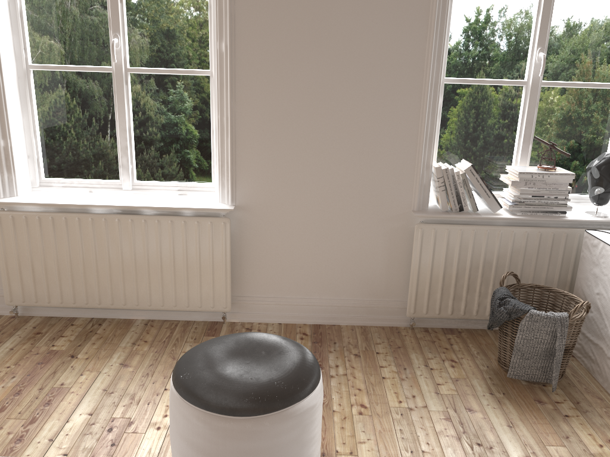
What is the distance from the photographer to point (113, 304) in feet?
9.35

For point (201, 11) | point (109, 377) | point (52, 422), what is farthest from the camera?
point (201, 11)

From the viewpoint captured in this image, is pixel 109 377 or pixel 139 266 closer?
pixel 109 377

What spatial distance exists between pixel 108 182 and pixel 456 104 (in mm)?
1943

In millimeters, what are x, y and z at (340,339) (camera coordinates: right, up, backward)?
(187, -586, -2785)

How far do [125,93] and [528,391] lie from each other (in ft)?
8.08

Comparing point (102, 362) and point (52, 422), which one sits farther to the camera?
point (102, 362)

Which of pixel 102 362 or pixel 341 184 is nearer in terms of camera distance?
pixel 102 362

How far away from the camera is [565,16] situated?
2693 millimetres

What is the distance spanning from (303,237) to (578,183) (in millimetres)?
1567

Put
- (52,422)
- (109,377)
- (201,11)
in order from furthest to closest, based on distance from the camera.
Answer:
(201,11)
(109,377)
(52,422)

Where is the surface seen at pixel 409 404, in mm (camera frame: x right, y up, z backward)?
(447, -755, -2258)

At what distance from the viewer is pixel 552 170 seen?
8.97ft

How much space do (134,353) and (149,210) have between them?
0.72 metres

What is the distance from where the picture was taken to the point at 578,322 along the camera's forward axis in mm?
2329

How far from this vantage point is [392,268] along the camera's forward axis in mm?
2869

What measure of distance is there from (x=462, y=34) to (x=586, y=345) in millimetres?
1676

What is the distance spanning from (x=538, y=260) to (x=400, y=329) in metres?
0.81

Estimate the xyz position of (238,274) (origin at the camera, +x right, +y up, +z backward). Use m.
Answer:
(-0.36, -0.25, -2.88)

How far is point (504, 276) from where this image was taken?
102 inches

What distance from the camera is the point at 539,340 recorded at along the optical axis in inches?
91.9

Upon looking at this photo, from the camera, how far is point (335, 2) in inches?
97.7

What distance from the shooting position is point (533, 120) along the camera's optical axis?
281cm
